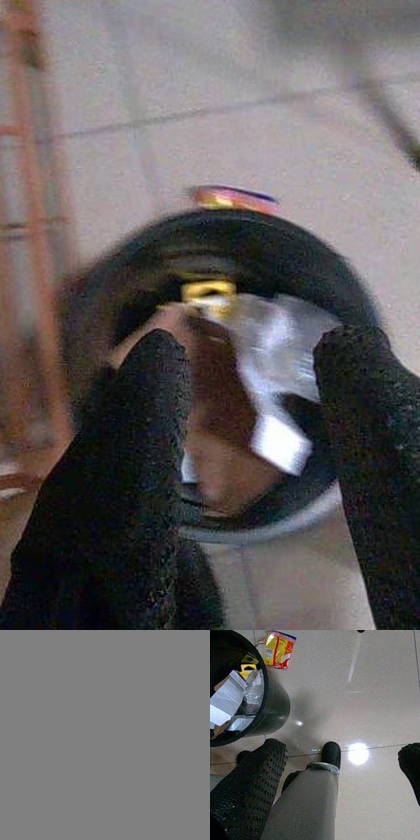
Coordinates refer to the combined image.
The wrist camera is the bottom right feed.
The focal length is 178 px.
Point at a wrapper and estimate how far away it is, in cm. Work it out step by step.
Position in the image: (279, 648)
Edge pixels: (265, 646), (291, 654)
Size in the image = √((291 − 265)² + (654 − 646)²) = 27 px
Real size ≈ 8.6 cm
Depth = focal length × real size / size in the image = 178 × 8.6 / 27 = 56.7 cm
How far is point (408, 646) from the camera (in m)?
0.62
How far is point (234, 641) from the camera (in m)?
0.43
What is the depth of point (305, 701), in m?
0.62
